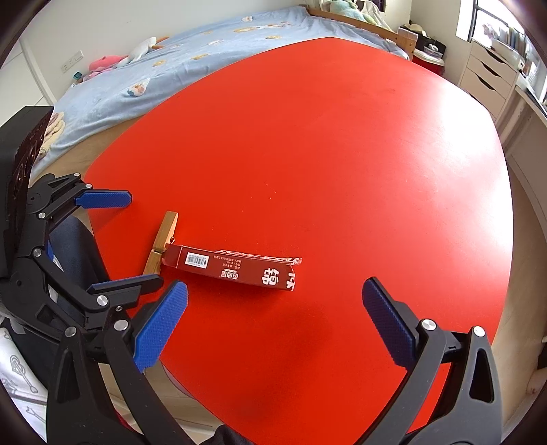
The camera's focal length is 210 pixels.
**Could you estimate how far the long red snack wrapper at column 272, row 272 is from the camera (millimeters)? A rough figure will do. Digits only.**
122

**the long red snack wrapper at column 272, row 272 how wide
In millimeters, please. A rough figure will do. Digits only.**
18

